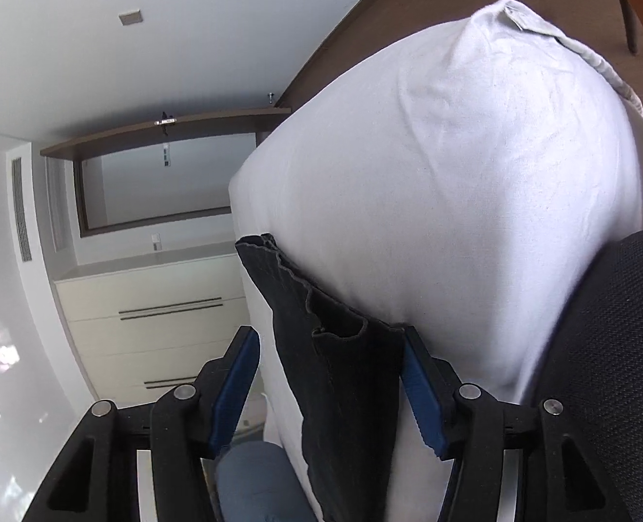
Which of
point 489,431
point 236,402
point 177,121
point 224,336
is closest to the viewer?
point 489,431

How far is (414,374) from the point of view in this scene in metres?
0.100

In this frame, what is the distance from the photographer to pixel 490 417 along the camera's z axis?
0.064 m

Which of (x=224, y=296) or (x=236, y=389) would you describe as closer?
(x=236, y=389)

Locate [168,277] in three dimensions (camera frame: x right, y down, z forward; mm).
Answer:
(-1357, 146, 2443)

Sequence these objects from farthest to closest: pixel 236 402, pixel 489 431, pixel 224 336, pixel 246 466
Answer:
pixel 224 336 → pixel 246 466 → pixel 236 402 → pixel 489 431

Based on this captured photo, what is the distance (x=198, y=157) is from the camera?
344.6 cm

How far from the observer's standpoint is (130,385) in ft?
8.560

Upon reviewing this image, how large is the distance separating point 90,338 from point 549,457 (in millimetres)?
3482

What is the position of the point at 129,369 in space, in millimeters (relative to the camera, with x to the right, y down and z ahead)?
(-2018, 1146, 2571)

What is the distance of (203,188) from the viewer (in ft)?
11.505

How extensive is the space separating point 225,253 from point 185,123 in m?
1.165

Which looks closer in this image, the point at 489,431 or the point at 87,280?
the point at 489,431

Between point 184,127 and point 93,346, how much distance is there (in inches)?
93.31

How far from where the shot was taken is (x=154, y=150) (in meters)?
3.309

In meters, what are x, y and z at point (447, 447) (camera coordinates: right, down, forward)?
(0.033, 0.050, 0.064)

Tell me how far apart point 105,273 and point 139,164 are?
1702mm

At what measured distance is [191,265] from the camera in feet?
8.145

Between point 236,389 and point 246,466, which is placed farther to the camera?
point 246,466

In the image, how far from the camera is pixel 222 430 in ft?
0.231

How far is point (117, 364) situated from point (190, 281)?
4.423ft

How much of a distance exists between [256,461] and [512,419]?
159.1cm

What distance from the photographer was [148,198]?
3.388 metres
